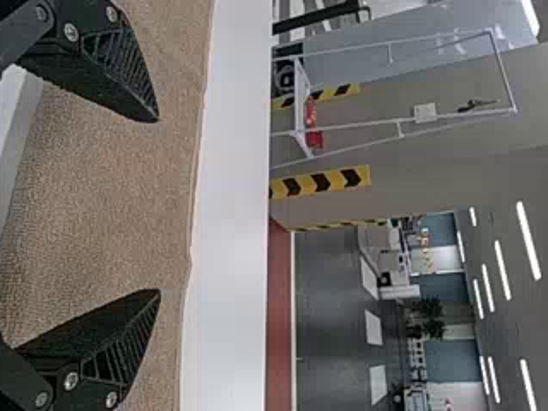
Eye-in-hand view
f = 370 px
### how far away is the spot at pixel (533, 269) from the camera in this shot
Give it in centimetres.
Its depth is about 538.8 centimetres.

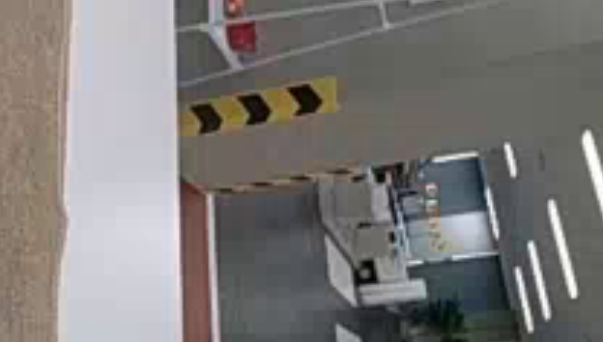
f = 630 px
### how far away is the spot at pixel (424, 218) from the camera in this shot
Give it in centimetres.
Its depth is about 1421.8 centimetres.

